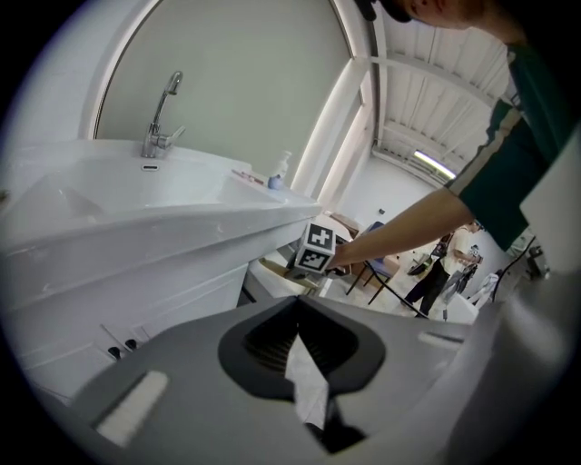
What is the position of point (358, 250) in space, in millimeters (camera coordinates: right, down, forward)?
(136, 39, 270)

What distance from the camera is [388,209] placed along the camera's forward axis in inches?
145.55

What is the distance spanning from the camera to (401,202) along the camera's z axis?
347.7 cm

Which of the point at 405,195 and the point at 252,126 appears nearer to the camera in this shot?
the point at 252,126

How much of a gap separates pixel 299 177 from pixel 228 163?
0.953m

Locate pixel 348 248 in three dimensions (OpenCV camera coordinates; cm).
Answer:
(11.9, 3.7, 28.5)

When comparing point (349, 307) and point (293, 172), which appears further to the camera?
point (293, 172)

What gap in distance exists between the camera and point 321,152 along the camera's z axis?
50.61 inches

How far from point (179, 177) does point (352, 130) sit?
2.617m

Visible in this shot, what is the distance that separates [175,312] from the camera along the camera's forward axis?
16.8cm

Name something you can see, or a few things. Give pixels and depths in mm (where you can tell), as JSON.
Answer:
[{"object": "soap bottle", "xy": [279, 171], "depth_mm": 527}, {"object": "faucet", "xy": [159, 113]}]

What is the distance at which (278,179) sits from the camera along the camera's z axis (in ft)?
1.770

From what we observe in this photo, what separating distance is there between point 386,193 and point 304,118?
377.4cm

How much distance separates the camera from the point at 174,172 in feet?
1.105

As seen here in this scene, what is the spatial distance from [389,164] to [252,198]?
4.614 meters

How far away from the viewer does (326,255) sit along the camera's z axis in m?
0.263

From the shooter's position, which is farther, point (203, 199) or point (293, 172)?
point (293, 172)

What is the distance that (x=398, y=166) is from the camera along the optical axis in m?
3.254
